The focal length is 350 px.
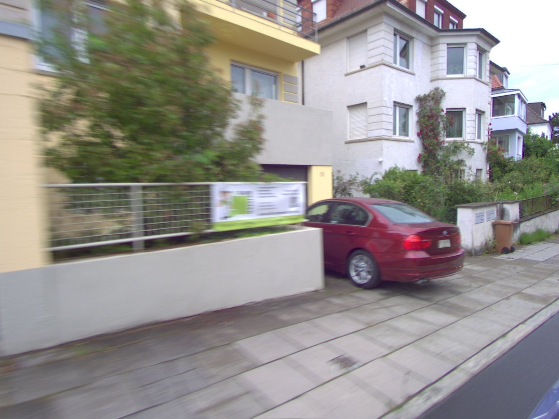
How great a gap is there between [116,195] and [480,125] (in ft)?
64.1

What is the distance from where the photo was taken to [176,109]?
13.1 feet

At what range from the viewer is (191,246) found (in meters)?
4.02

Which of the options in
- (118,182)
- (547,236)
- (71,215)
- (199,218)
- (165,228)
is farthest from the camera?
(547,236)

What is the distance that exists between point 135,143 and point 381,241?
12.0 feet

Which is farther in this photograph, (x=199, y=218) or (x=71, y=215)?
(x=199, y=218)

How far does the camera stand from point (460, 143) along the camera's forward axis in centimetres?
1636

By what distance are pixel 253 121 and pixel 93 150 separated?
2.15m

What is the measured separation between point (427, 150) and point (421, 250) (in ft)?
43.4

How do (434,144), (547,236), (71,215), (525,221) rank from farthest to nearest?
(434,144) > (547,236) > (525,221) > (71,215)

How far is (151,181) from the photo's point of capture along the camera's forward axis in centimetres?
458

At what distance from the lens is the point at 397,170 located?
14.5m

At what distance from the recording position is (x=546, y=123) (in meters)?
39.7

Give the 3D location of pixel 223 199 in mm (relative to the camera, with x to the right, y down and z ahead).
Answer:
(-721, -127, 4463)

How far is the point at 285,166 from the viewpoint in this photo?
9.52 meters

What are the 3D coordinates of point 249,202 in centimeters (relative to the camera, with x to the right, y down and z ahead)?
(-40, -10, 470)

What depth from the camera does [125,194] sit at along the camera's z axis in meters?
4.05

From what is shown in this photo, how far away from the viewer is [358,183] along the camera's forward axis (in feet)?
44.0

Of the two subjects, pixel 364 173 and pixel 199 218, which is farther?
pixel 364 173

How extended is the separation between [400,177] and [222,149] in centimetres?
911

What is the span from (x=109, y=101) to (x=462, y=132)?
17.7m

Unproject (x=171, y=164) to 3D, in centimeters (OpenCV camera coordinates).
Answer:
(-126, -51, 408)

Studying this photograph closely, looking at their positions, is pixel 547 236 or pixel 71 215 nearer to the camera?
pixel 71 215
